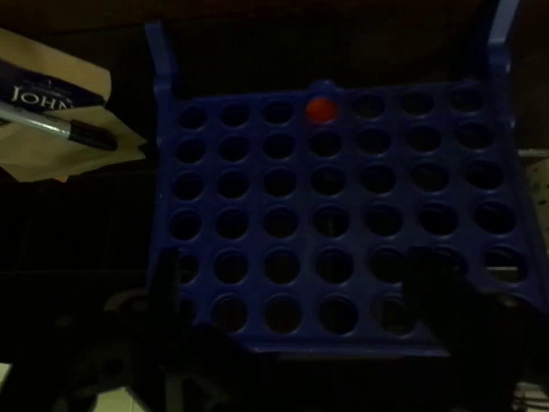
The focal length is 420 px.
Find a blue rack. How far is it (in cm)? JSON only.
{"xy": [301, 199], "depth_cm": 29.5}
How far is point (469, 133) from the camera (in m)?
0.30
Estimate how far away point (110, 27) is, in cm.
34.9
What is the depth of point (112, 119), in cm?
41.2
